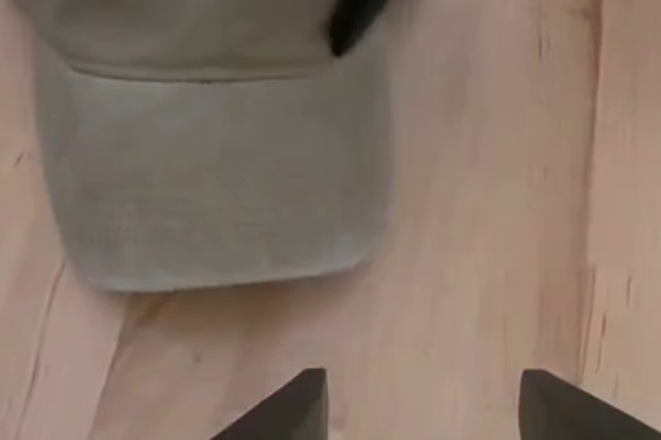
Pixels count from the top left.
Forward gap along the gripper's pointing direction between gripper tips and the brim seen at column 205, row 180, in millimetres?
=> About 115 millimetres.
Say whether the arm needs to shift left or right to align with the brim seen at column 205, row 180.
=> Left.
